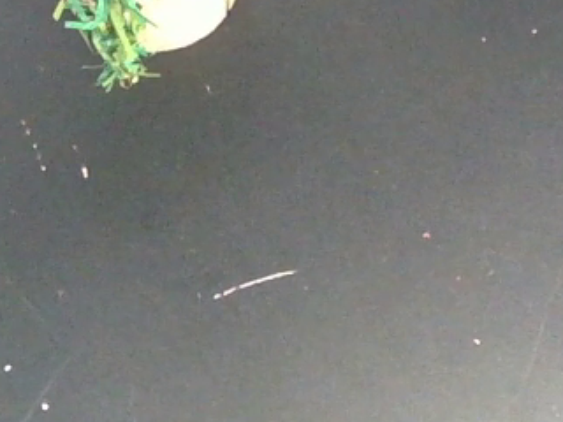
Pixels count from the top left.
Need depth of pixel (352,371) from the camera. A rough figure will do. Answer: Close to 13 inches.
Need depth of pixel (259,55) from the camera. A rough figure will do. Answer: Close to 15 inches.
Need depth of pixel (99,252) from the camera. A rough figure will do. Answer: Close to 14 inches.
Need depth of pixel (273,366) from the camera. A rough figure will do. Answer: Close to 13 inches.
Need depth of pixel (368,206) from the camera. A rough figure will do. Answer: Close to 14 inches.
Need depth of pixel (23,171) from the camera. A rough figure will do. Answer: Close to 14 inches.
